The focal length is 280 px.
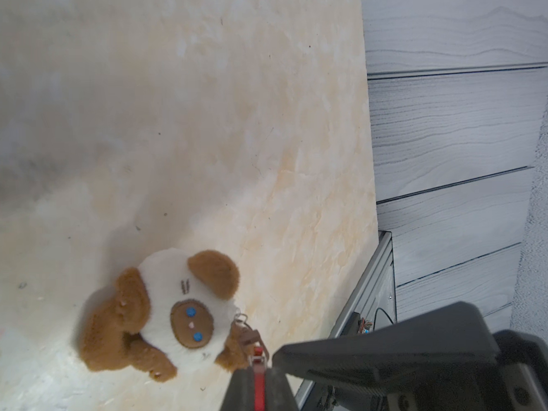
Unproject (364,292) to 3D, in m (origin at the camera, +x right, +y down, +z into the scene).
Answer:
(0.155, 0.143, 0.498)

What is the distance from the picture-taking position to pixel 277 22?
0.251 meters

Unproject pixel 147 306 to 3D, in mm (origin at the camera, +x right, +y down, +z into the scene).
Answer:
(-64, 48, 133)

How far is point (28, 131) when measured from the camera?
11.6cm

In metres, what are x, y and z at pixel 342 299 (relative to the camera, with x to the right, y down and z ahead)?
(0.104, 0.139, 0.440)

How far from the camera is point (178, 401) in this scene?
0.196 meters

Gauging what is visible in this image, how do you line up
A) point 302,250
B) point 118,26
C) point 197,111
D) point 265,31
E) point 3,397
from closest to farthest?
point 3,397 < point 118,26 < point 197,111 < point 265,31 < point 302,250

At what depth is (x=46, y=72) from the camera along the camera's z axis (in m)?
0.121

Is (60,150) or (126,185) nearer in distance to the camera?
(60,150)

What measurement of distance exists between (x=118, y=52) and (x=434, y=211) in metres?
0.611

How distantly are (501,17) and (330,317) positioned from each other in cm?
43.8

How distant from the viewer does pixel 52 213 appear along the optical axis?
0.410 feet

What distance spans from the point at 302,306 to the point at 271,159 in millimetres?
172

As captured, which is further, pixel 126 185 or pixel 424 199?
pixel 424 199

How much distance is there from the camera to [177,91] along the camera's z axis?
0.580 feet

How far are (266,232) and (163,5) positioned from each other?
0.179 metres

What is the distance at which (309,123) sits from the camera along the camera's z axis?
30.8cm

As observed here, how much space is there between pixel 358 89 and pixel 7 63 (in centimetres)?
38.8

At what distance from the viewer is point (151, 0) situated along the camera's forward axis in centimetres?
15.9

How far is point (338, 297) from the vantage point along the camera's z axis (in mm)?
427

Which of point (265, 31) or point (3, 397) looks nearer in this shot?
point (3, 397)

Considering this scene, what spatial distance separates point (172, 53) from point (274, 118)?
0.359ft

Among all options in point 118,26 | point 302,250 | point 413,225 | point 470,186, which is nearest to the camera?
point 118,26
